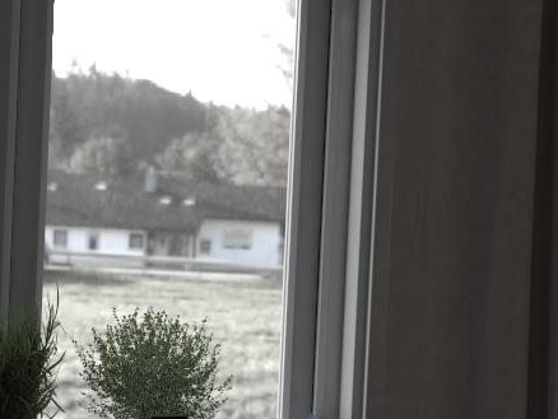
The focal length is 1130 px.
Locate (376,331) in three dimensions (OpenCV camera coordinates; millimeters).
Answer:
(138, 173, 1598)

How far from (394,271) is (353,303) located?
0.38ft

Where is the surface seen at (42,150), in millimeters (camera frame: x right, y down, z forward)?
(-342, -85, 1630)

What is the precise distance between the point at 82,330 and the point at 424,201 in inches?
21.0

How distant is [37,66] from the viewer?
1.63m

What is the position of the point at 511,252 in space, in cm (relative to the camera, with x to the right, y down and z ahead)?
(31, 6, 152)

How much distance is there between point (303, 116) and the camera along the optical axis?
1713 millimetres

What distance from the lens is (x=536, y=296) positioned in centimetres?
160

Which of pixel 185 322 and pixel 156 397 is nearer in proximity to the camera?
pixel 156 397

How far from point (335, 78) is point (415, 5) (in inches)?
7.7

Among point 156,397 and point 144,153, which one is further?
point 144,153

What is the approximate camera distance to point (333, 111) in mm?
1698

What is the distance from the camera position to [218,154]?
171cm

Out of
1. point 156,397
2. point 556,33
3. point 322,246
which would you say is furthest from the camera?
point 322,246

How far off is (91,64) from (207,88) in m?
0.18

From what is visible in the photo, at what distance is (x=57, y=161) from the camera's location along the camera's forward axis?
1656 mm

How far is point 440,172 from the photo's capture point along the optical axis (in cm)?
155

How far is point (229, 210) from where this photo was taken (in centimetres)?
171

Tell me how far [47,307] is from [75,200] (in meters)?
0.16

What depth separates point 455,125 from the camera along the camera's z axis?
156cm

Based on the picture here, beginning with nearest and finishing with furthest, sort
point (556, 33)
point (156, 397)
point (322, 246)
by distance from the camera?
point (156, 397)
point (556, 33)
point (322, 246)

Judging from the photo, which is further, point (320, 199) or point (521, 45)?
point (320, 199)

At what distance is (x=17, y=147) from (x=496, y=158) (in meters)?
0.67
